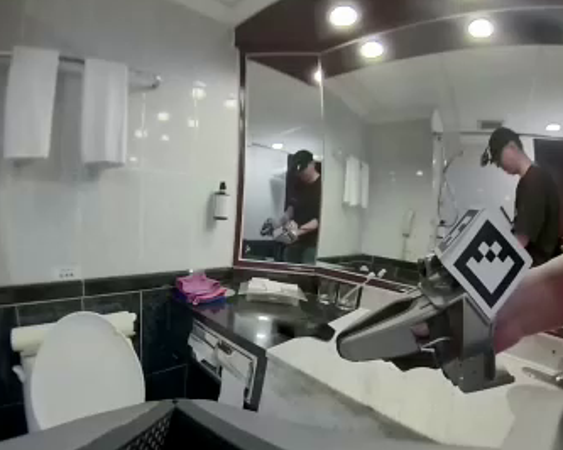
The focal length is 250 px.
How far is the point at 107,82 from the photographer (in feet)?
2.145

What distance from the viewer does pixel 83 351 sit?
20.01 inches

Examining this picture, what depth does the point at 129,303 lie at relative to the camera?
0.802 meters

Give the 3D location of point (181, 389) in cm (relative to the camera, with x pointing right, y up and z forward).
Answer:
(-42.8, -79.9, 101.2)

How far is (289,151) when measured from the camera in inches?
50.29

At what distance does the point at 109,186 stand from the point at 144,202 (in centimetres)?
14.5

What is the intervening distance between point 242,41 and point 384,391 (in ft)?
4.830

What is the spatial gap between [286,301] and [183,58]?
108.4cm

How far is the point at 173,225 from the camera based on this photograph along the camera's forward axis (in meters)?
0.948

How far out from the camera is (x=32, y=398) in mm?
351

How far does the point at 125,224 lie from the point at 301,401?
784mm

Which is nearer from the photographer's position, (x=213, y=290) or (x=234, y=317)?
(x=234, y=317)

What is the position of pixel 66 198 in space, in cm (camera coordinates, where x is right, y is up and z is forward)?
(-65.5, 11.5, 62.4)

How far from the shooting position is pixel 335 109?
1.502 m

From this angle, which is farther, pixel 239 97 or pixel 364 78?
pixel 364 78

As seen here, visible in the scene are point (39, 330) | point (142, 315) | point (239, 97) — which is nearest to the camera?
point (39, 330)

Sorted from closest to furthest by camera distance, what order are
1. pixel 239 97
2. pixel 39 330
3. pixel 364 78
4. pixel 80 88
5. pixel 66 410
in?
pixel 66 410
pixel 39 330
pixel 80 88
pixel 239 97
pixel 364 78

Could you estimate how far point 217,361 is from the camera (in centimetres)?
73.6

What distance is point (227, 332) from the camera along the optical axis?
28.30 inches

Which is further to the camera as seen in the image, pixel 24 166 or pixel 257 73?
pixel 257 73

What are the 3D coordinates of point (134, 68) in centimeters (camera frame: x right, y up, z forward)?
(-46.4, 59.1, 77.0)

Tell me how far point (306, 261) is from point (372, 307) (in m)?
0.359

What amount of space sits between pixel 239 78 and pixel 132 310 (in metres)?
1.168
